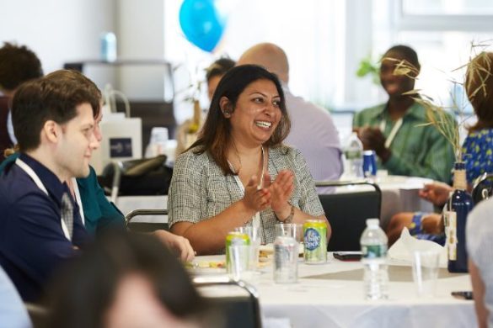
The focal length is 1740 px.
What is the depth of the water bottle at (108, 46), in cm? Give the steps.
Edges: (108, 31), (108, 61)
True span ≈ 31.2 cm
Span in the image = 61 − 31 = 30 px
Distance = focal length × true span / span in the image = 1740 × 31.2 / 30 = 1809.6 cm
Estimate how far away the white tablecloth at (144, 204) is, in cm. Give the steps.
Edges: (116, 204), (167, 203)
True span ≈ 27.9 cm
Span in the image = √((167 − 116)² + (204 − 203)²) = 51 px
Distance = focal length × true span / span in the image = 1740 × 27.9 / 51 = 951.9 cm
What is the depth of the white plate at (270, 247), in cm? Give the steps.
Edges: (259, 249), (303, 248)
True span ≈ 14.3 cm
Span in the image = √((303 − 259)² + (249 − 248)²) = 44 px
Distance = focal length × true span / span in the image = 1740 × 14.3 / 44 = 565.5 cm
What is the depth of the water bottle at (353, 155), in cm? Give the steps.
Edges: (353, 132), (354, 178)
True span ≈ 27.8 cm
Span in the image = √((354 − 353)² + (178 − 132)²) = 46 px
Distance = focal length × true span / span in the image = 1740 × 27.8 / 46 = 1051.6 cm
